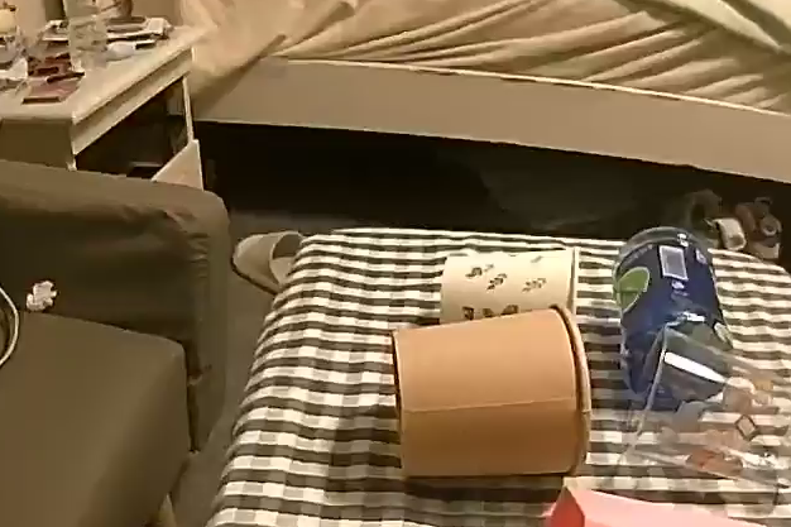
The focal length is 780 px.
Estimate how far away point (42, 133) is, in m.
1.012
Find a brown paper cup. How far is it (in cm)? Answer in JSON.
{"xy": [490, 397], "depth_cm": 35.0}
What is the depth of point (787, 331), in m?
0.499
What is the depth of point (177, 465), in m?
0.896
